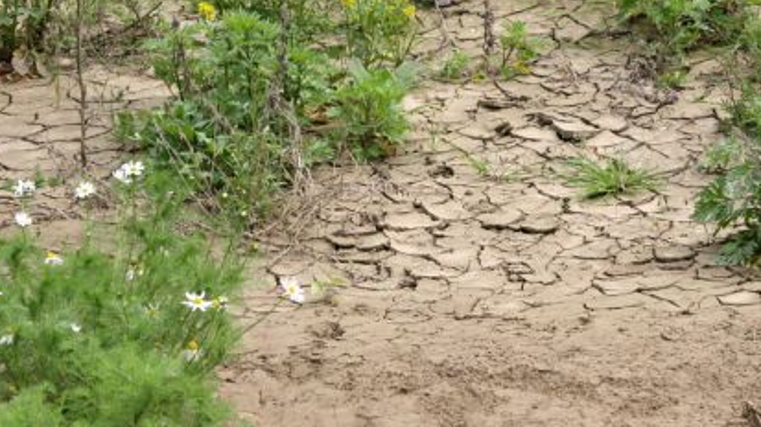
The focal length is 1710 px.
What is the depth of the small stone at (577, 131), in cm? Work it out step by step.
Endpoints: (552, 129), (597, 131)
Actual span ~ 15.9 cm
Span in pixels = sqrt((597 - 552)**2 + (131 - 129)**2) = 45 px
Depth = focal length * actual span / span in pixels = 1710 * 15.9 / 45 = 604.2 cm
